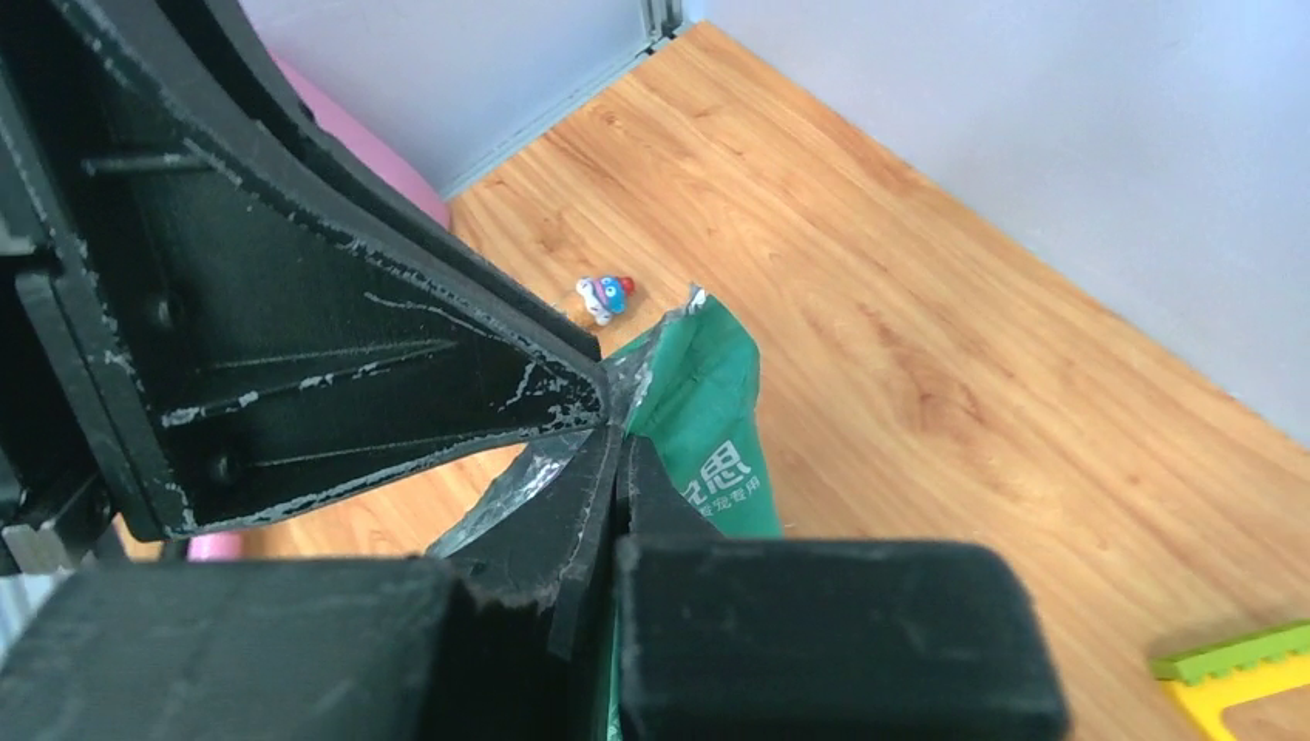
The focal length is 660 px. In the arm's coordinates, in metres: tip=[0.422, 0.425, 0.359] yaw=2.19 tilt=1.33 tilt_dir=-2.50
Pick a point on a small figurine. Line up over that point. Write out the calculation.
Small figurine: at (603, 292)
Going straight down, the gripper lands at: (700, 606)
Gap right in the picture ≈ -0.067 m
Gap up in the picture ≈ 0.230 m
Picture right, in the arm's axes = (cos(yaw), sin(yaw)) = (cos(2.19), sin(2.19)) = (-0.580, 0.814)
Picture up, in the arm's axes = (-sin(yaw), cos(yaw)) = (-0.814, -0.580)
Move = gap right × picture right + gap up × picture up = -0.067 × (-0.580, 0.814) + 0.230 × (-0.814, -0.580) = (-0.148, -0.188) m
Target = tip + move = (0.422, 0.425) + (-0.148, -0.188) = (0.274, 0.237) m
Length of the move = √((-0.148)² + (-0.188)²) = 0.239 m
Lined up before the move (within 0.02 m)? 0.239 ≥ 0.02, so no
